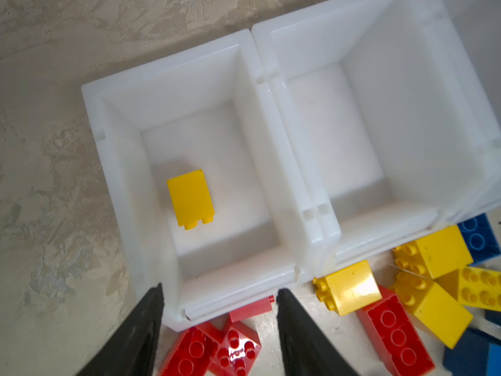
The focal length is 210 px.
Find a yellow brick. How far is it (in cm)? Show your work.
Position in the image: (348, 289)
Edge pixels: (319, 300), (374, 280)
Size in pixels = √((374 - 319)² + (300 - 280)²) = 59 px
Actual size ≈ 4.8 cm
Distance = focal length × actual size / size in pixels = 210 × 4.8 / 59 = 17.1 cm
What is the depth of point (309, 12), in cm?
14.3
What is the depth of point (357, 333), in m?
0.201
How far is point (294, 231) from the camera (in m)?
0.152
